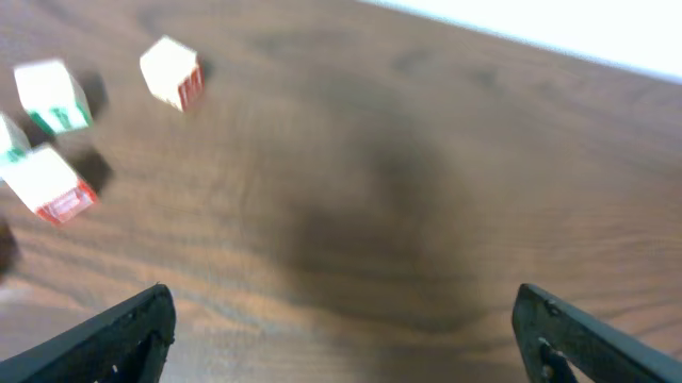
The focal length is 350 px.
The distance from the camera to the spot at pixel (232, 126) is 28.8 centimeters.
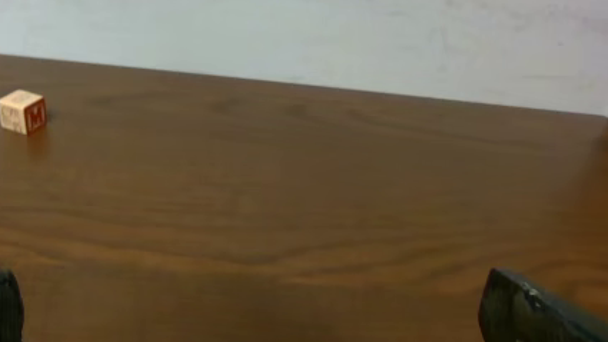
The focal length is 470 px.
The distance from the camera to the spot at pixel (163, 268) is 31.6 centimeters.
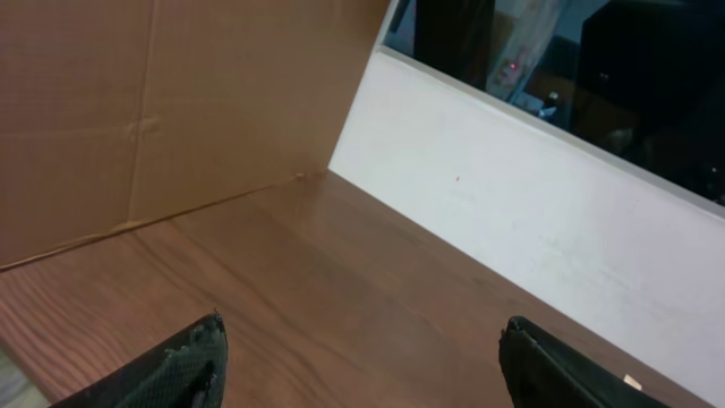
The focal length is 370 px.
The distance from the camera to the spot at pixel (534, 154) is 85.5 centimeters.
